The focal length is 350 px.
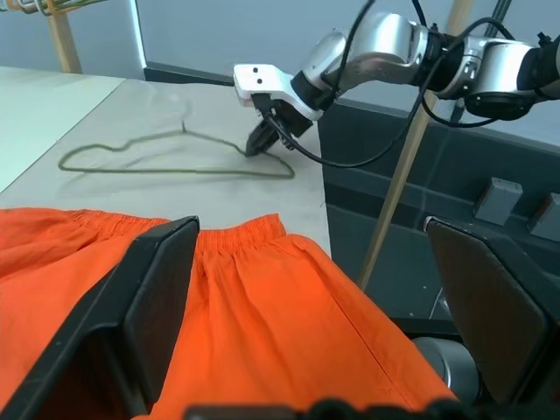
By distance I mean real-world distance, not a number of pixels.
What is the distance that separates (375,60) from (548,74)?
15.5 centimetres

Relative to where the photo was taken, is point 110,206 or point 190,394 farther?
point 110,206

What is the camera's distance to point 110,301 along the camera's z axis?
6.3 centimetres

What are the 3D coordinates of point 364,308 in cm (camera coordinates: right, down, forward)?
(6.5, 7.4, 25.4)

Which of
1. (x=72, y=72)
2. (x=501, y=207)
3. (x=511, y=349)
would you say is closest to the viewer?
(x=511, y=349)

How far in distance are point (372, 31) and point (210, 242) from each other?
0.262 meters

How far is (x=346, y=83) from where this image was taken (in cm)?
38.1

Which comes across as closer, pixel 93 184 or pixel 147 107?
pixel 93 184

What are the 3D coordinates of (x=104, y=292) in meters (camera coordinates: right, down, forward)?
(-0.033, 0.016, 0.065)

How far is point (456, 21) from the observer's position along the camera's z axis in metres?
0.511

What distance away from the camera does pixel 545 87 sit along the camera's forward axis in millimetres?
314

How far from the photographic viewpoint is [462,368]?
366 mm

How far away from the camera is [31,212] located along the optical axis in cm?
31.6

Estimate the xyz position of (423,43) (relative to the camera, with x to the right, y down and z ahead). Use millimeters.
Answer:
(147, -164, 338)

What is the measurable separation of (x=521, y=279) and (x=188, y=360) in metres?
0.231

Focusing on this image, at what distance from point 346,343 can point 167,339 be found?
0.197 m

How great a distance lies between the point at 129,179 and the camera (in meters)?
0.430

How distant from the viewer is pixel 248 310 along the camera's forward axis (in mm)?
276

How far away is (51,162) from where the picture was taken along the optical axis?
0.446 meters

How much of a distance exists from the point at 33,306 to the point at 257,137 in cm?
31.4

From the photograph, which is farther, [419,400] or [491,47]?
[491,47]

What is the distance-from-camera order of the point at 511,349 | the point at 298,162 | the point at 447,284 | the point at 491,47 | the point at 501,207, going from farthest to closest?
the point at 501,207
the point at 298,162
the point at 491,47
the point at 447,284
the point at 511,349

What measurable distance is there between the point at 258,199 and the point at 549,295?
366mm
